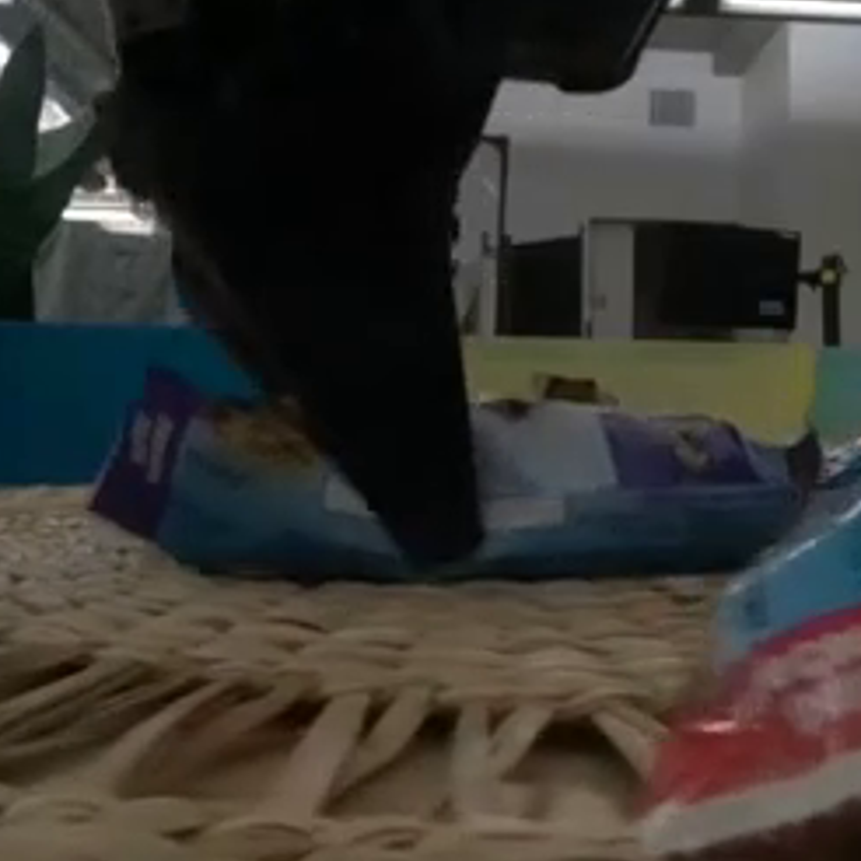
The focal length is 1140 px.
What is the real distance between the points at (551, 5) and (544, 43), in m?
0.015
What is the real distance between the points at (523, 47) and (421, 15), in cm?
6.5
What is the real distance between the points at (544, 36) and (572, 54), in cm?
1.0
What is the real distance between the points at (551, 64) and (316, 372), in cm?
10.1
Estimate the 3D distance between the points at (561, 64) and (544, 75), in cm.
0.6
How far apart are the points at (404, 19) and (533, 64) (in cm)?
7.3
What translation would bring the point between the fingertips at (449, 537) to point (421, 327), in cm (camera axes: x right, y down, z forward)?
-0.4, -3.7, -1.0
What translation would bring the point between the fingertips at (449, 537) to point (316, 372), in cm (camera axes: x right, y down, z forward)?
-2.1, -2.9, -1.4
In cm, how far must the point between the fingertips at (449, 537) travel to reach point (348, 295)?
4.6
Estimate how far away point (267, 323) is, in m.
0.182
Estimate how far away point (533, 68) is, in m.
0.252
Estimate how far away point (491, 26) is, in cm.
23.6
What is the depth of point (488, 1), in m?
0.227
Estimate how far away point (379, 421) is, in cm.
18.6
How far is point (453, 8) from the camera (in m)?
0.230
